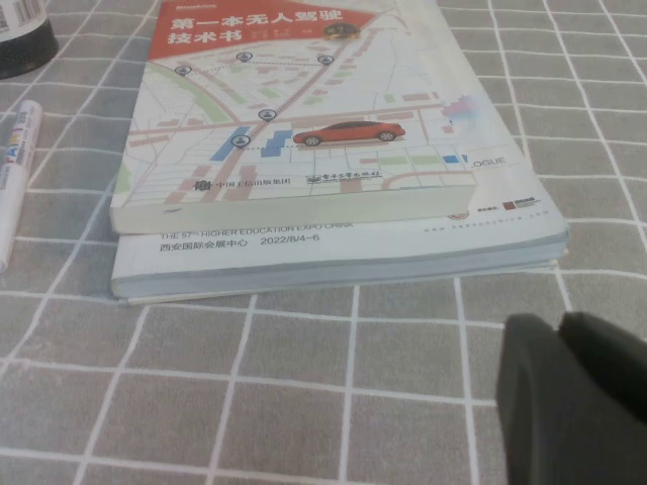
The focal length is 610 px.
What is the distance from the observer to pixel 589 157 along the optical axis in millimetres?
367

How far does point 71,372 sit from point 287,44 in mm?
249

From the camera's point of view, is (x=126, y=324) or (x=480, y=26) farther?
(x=480, y=26)

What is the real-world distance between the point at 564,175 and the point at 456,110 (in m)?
0.07

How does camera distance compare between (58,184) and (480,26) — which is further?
(480,26)

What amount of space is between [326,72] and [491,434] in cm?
23.6

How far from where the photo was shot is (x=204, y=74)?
1.235 ft

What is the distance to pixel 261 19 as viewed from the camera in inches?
16.90

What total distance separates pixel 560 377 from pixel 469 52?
42.2 centimetres

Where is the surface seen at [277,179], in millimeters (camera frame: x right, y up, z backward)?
(-18, 34, -298)

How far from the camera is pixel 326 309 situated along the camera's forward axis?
11.13 inches

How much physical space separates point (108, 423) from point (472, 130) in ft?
0.80

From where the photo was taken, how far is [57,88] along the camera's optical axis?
0.44 meters

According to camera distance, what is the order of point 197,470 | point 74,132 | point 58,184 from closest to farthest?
point 197,470 → point 58,184 → point 74,132

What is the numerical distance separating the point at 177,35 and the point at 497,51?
0.781 ft

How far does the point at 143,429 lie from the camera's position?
0.788 ft

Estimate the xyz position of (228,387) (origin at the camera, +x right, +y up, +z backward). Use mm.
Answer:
(-36, -57, -253)

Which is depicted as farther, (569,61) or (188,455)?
(569,61)

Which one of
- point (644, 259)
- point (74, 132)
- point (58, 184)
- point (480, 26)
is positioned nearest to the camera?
point (644, 259)

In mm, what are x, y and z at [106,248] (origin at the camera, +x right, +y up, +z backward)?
(-107, 1, -315)

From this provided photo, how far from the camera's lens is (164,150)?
0.32m

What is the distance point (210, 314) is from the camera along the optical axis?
281mm

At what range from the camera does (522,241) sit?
0.29 metres
